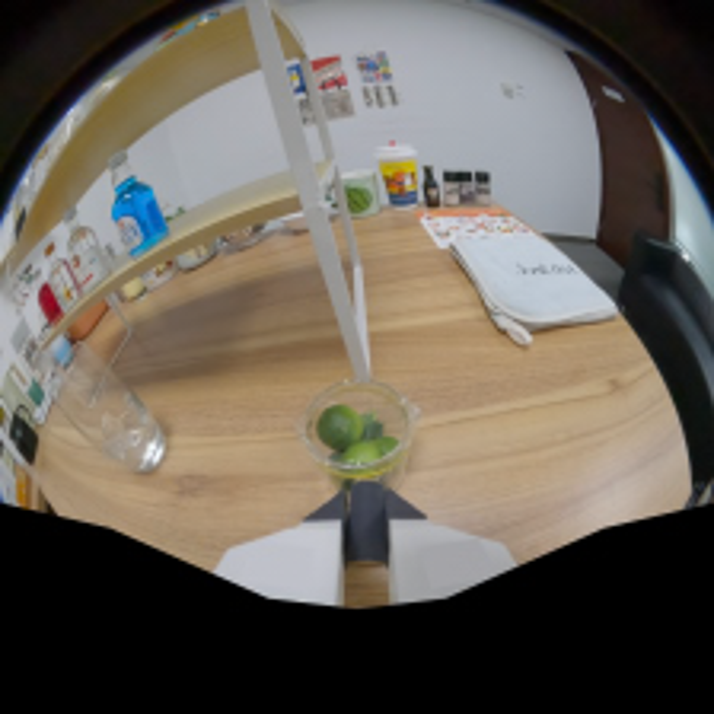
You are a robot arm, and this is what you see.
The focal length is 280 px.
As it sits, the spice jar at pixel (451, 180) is 0.07 m tall.
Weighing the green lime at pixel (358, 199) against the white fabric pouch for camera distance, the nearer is the white fabric pouch.
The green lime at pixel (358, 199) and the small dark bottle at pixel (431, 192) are 0.16 m apart.
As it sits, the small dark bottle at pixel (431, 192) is 0.09 m tall.
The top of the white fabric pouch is 0.02 m above the work surface.
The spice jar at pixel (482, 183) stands 0.07 m high.
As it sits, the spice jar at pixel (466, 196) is 0.07 m tall.
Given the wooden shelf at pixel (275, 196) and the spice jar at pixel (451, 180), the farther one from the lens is the spice jar.
